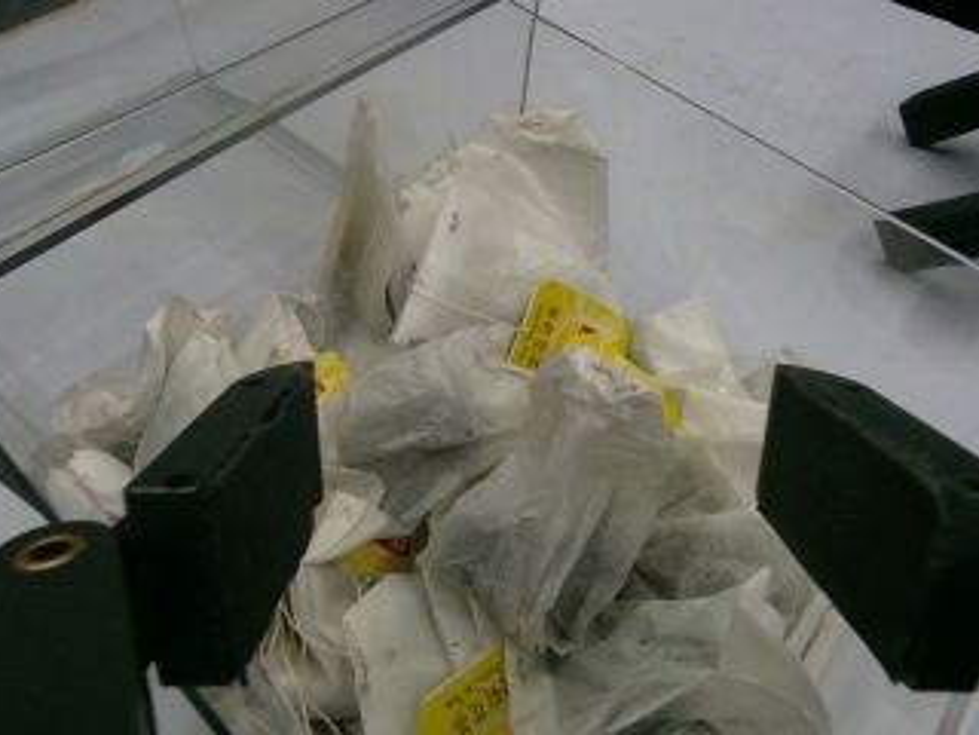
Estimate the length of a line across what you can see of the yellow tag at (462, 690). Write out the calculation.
Physical size: about 1.3 cm
Edges: (435, 690), (506, 690)
Apparent size = 506 - 435 = 71 px
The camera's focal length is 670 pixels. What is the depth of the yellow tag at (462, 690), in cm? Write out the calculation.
Depth = focal length * physical size / apparent size = 670 * 1.3 / 71 = 12.3 cm
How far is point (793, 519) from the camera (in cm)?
9.0
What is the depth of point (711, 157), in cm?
29.7
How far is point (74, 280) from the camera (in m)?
0.233
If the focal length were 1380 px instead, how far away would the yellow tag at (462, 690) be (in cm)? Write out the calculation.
Depth = focal length * physical size / apparent size = 1380 * 1.3 / 71 = 25.3 cm
